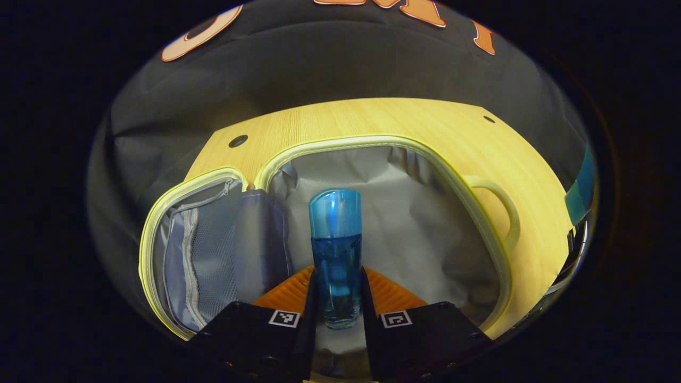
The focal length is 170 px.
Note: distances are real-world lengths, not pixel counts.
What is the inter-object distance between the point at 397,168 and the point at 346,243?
0.525 feet

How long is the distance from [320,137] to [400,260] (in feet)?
1.031

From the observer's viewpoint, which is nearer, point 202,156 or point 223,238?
point 223,238

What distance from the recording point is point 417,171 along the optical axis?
0.687 ft

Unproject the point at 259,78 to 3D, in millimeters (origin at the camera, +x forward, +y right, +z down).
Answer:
(312, -212, -349)

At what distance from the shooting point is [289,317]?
0.061 m

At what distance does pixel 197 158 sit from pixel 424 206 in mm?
574

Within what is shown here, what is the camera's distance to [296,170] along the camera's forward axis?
0.755 feet

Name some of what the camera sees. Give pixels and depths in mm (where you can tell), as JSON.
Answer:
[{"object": "small suitcase", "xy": [340, 142], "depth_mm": 216}, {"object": "mesh zip pocket", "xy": [205, 255]}, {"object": "clear blue bottle", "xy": [335, 250]}, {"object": "tube", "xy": [580, 186]}]

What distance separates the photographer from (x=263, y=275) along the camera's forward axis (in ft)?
0.362

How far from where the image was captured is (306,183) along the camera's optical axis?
0.245 meters

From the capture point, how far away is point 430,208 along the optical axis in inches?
7.51

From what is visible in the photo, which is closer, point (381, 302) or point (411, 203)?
point (381, 302)

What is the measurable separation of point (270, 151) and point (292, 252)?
261mm

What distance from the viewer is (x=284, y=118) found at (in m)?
0.437

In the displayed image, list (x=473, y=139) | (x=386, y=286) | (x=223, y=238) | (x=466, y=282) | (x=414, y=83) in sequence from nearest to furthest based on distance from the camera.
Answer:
(x=386, y=286)
(x=466, y=282)
(x=223, y=238)
(x=473, y=139)
(x=414, y=83)

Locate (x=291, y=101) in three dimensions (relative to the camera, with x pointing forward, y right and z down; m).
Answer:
(0.425, -0.146, -0.314)

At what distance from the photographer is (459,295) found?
125mm
